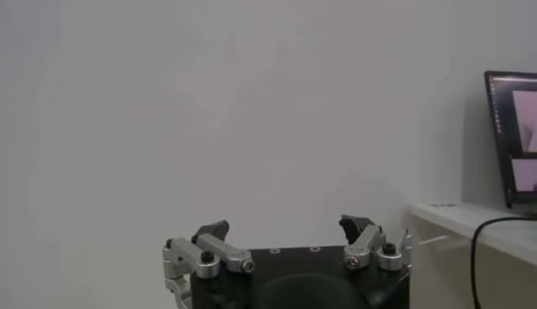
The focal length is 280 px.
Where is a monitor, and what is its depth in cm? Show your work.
Location: (512, 138)
Edges: (510, 71), (510, 208)
Span in pixels = 208 − 71 = 137 px
Real span ≈ 23.2 cm
Distance from the camera = focal length × real span ÷ span in pixels = 280 × 23.2 ÷ 137 = 47.4 cm
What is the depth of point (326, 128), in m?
0.475
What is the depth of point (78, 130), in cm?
45.7
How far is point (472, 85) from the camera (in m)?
0.500
